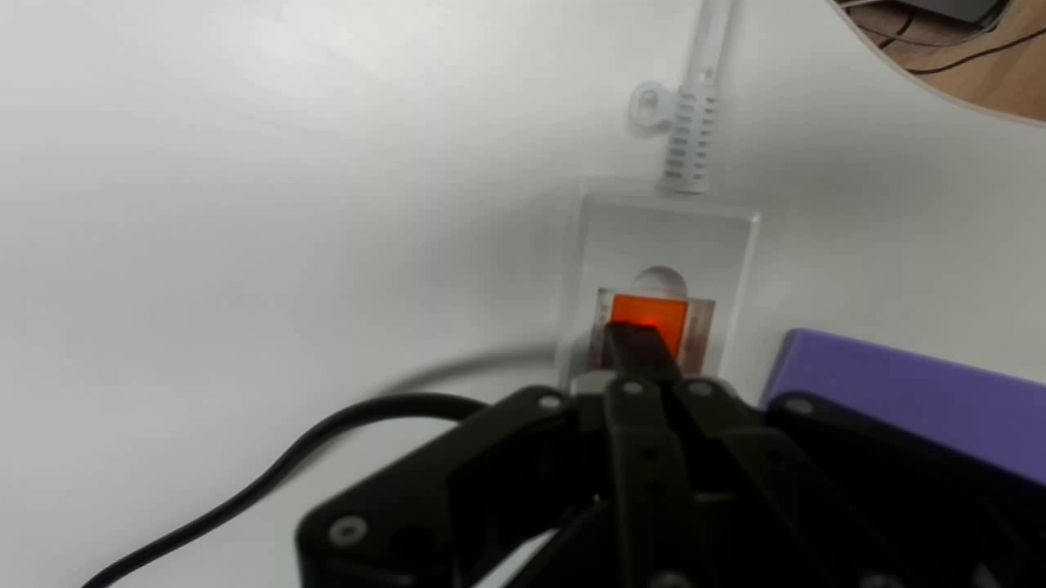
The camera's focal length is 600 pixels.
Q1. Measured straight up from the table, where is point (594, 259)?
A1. approximately 3.7 centimeters

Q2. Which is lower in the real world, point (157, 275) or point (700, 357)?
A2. point (157, 275)

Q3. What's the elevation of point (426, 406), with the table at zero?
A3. approximately 5.2 centimeters

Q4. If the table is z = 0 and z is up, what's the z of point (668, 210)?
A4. approximately 3.7 centimeters

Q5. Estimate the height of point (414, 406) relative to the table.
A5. approximately 5.0 centimeters

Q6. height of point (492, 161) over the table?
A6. approximately 0.0 centimeters

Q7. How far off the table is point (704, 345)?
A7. approximately 3.8 centimeters

